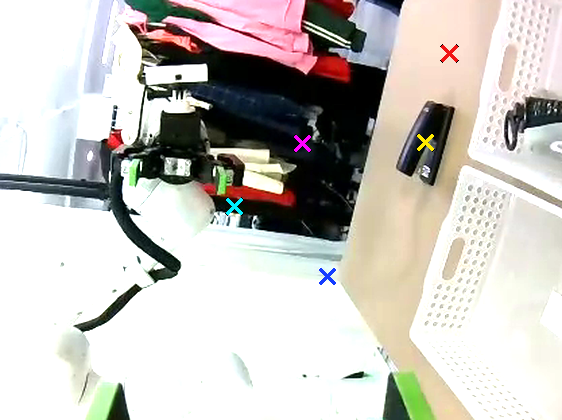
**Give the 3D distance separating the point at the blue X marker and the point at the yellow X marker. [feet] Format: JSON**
{"result_ft": 4.7}

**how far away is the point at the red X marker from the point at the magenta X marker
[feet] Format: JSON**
{"result_ft": 4.1}

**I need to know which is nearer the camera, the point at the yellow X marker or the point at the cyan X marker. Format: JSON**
{"result": "point at the yellow X marker"}

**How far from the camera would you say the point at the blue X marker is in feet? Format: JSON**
{"result_ft": 6.7}

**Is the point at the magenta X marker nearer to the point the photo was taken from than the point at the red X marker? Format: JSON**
{"result": false}

